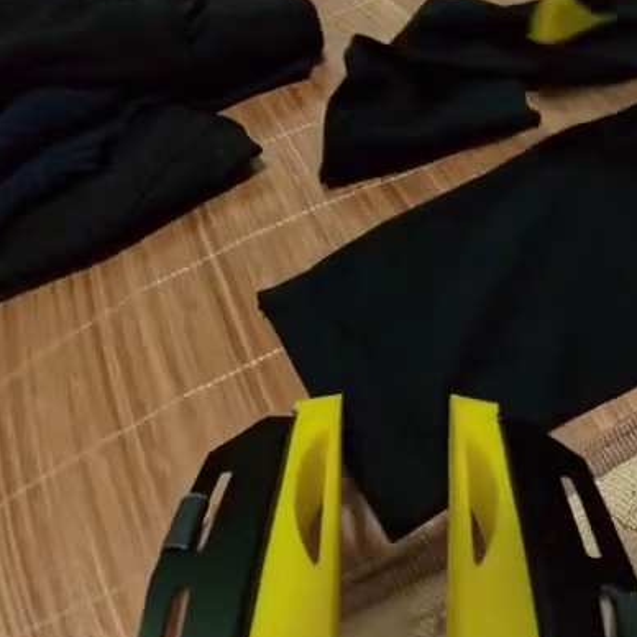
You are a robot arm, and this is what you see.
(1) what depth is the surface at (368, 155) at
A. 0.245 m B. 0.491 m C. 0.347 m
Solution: A
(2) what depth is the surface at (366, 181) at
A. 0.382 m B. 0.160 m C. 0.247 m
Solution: C
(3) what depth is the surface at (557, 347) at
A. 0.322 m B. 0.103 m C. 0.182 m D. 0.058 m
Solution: C
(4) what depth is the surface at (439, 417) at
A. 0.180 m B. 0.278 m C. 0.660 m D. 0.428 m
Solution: A
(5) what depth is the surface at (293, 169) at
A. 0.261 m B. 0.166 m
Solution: A
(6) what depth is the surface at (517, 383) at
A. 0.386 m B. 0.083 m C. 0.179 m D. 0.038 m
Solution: C
